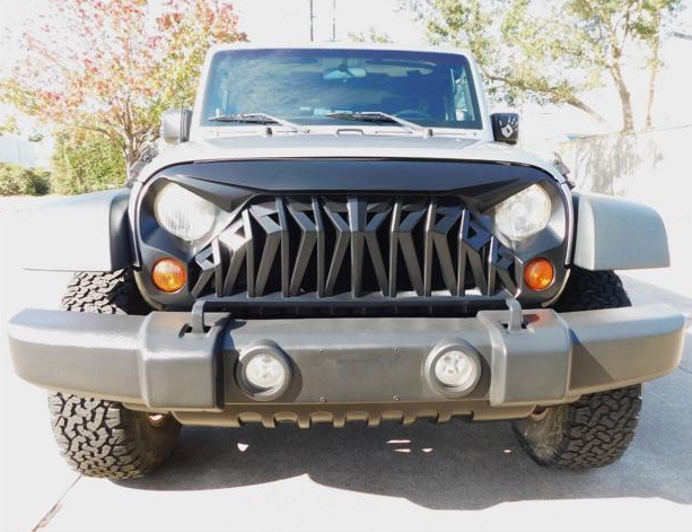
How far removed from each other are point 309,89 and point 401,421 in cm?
185

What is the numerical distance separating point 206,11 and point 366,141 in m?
13.3

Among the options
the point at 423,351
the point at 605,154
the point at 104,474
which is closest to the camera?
the point at 423,351

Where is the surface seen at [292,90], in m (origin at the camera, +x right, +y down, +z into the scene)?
(-0.27, -0.91, 2.98)

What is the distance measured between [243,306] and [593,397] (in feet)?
4.45

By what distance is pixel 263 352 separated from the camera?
1.61 metres

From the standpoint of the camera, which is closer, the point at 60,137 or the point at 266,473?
the point at 266,473

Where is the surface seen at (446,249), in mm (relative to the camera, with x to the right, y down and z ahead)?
(311, -52, 1786)

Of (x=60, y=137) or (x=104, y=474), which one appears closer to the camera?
(x=104, y=474)

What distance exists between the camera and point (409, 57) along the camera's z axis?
3178mm

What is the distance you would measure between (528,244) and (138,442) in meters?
1.59

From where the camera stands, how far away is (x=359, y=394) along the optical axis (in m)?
1.65

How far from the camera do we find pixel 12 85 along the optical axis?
1495cm

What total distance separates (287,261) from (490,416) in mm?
832

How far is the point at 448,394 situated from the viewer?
1664mm

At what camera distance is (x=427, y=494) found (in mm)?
2282

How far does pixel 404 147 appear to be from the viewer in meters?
1.92

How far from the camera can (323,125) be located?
2.73 metres

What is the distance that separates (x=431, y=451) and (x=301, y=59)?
2111 mm

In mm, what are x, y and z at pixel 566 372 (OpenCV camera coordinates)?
(632, 305, 1654)

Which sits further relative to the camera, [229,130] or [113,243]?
[229,130]

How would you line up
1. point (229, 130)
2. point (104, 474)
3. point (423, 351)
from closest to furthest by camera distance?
point (423, 351)
point (104, 474)
point (229, 130)

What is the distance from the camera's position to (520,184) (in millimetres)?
1850
